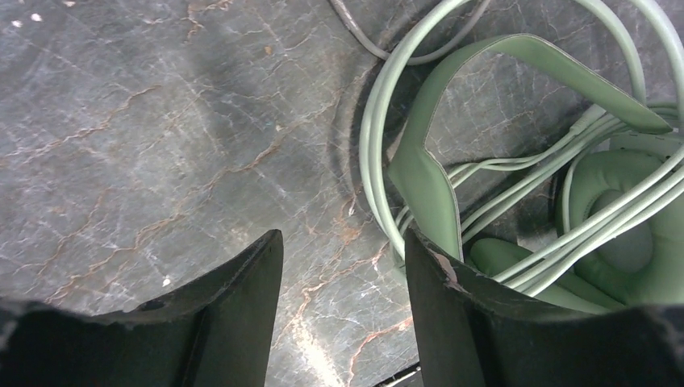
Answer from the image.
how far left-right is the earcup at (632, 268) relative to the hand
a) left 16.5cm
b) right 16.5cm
b) right 16.5cm
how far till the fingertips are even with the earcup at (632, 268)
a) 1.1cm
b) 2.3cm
a) 1.1cm
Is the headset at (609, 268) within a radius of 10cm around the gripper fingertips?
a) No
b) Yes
a) No
